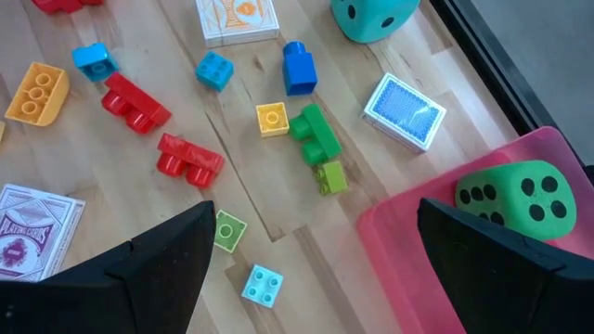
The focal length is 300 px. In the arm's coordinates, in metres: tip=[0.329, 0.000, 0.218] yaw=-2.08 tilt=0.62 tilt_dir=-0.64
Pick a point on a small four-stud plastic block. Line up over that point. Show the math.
Small four-stud plastic block: pixel (264, 281)
Spot straight below the gripper: (285, 235)
Gap right in the picture ≈ -0.021 m
Gap up in the picture ≈ -0.046 m
Picture right, in the arm's axes = (cos(yaw), sin(yaw)) = (cos(-2.08), sin(-2.08)) = (-0.487, -0.873)
Picture up, in the arm's axes = (-sin(yaw), cos(yaw)) = (0.873, -0.487)
Move = gap right × picture right + gap up × picture up = -0.021 × (-0.487, -0.873) + (-0.046) × (0.873, -0.487) = (-0.030, 0.041) m
Goal = tip + move = (0.329, 0.000) + (-0.030, 0.041) = (0.299, 0.041) m
Length of the move = √((-0.030)² + 0.041²) = 0.051 m
Lined up before the move (within 0.02 m)? 0.051 ≥ 0.02, so no
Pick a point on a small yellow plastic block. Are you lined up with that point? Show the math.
Small yellow plastic block: pixel (40, 96)
Spot straight below the gripper: (285, 235)
Gap right in the picture ≈ -0.261 m
Gap up in the picture ≈ 0.139 m
Picture right, in the arm's axes = (cos(yaw), sin(yaw)) = (cos(-2.08), sin(-2.08)) = (-0.487, -0.873)
Picture up, in the arm's axes = (-sin(yaw), cos(yaw)) = (0.873, -0.487)
Move = gap right × picture right + gap up × picture up = -0.261 × (-0.487, -0.873) + 0.139 × (0.873, -0.487) = (0.248, 0.160) m
Goal = tip + move = (0.329, 0.000) + (0.248, 0.160) = (0.577, 0.160) m
Length of the move = √(0.248² + 0.160²) = 0.295 m
Lined up (within 0.02 m)? 0.295 ≥ 0.02, so no
